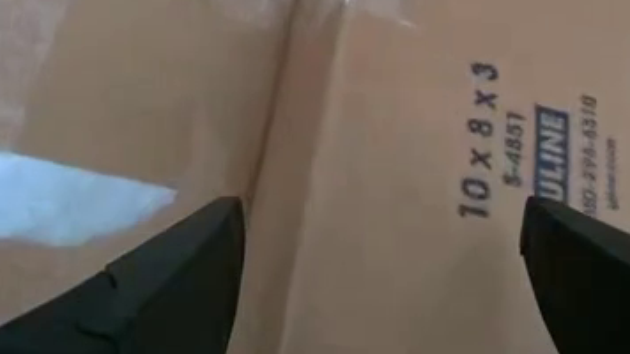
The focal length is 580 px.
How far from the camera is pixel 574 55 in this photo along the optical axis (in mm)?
139

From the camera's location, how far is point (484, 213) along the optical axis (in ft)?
0.40

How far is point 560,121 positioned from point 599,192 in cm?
1.8

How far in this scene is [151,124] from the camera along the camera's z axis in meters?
0.19

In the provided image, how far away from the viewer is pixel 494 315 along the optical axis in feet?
0.38

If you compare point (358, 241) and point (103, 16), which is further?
point (103, 16)

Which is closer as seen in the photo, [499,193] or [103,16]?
[499,193]

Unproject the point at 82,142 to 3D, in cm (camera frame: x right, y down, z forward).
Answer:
(-7.5, -1.1, 18.6)

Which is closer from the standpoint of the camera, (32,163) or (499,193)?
(499,193)

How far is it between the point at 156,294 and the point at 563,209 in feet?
0.22

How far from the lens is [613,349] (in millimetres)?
80

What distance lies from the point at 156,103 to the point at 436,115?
0.345 ft

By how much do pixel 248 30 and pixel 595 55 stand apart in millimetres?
122

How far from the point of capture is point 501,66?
0.436 feet

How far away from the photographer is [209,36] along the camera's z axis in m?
0.20

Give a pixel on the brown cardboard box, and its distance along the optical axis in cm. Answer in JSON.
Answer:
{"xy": [480, 73], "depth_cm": 13.1}

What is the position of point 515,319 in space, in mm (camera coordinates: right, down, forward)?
(40, 28, 115)

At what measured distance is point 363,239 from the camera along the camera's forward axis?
0.379 ft
